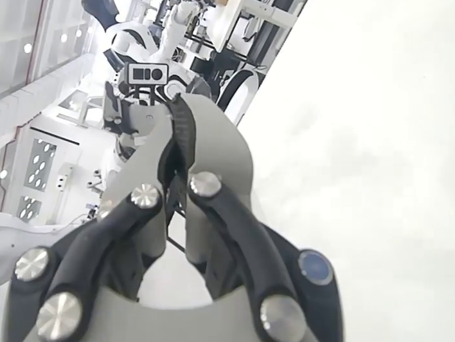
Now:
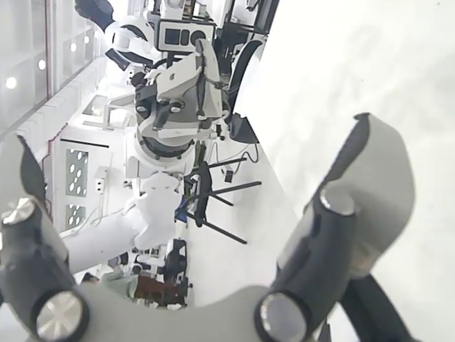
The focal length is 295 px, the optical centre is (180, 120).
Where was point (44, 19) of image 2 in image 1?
[40, 4]
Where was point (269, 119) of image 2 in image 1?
[260, 148]
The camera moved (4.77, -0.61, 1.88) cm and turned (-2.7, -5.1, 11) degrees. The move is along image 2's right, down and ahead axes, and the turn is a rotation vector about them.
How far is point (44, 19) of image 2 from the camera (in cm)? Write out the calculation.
Same point in image 1: (40, 4)
Lens distortion: small
Corrected for the turn = (40, 4) rotated by (2.7, 5.1, -11) degrees = (49, 19)
Shift in x = 49 - 44 = 5 px, too small to triangulate
Depth: about 523.1 cm
